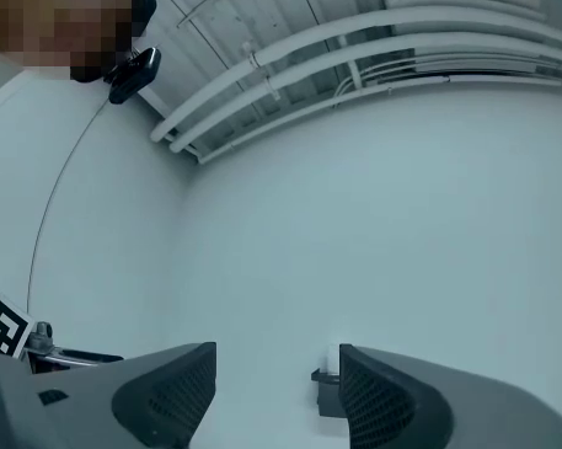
Which sits closer to the camera, the point at (327,233) or the holder located at (325,394), in this frame? Answer in a sentence.
Answer: Of the point at (327,233) and the holder located at (325,394), the one in front from the camera's view is the holder located at (325,394).
From the camera, how far is the point at (427,332) in m? Roughly is fine. Answer in a sentence.
Answer: The distance between the lens and the point at (427,332) is 0.41 m.
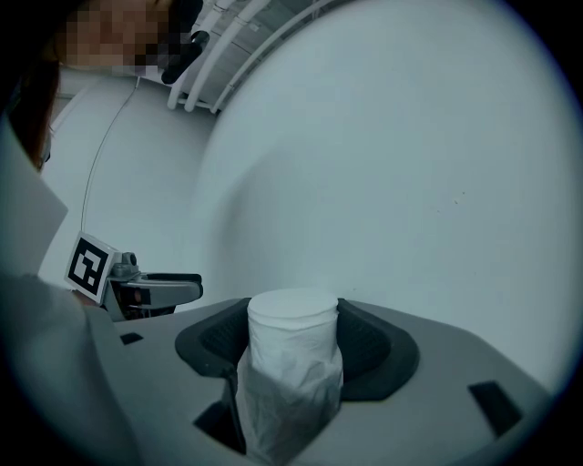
Which sits closer to the camera, the point at (197,215) or the point at (303,162), in this frame? Answer in a sentence.
Answer: Of the point at (197,215) and the point at (303,162), the one in front from the camera's view is the point at (303,162).
From the camera, how far is the point at (212,161) in m? Roughly is fine. Answer in a sentence.
Answer: The distance between the lens and the point at (212,161) is 0.53 m.
